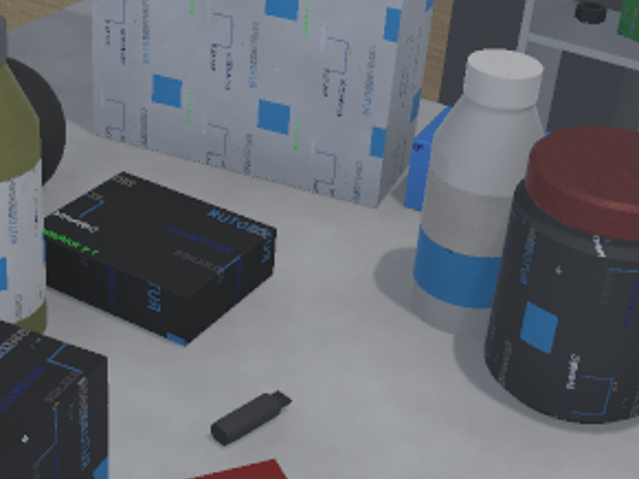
**Question:** Camera-wise, the surface at (451, 64) or the plug near (249, 416), which is closer?
**Answer:** The plug near (249, 416).

**Question:** Which is the more distant of the surface at (304, 150) and the bottle near (475, 190)?
**Answer:** The surface at (304, 150).

**Question:** How long would a straight line from the bottle near (475, 190) to the plug near (249, 416) be?
**Answer:** About 13.0 centimeters.

